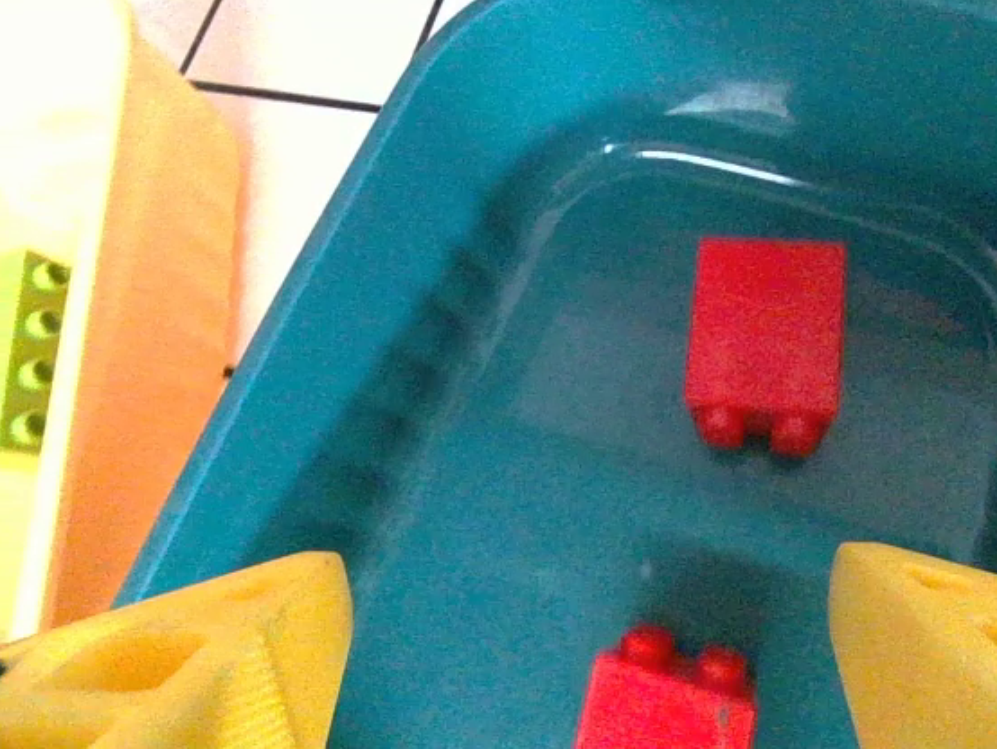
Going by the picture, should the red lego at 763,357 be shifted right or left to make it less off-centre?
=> left
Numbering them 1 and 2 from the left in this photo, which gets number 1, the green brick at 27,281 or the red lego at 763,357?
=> the green brick
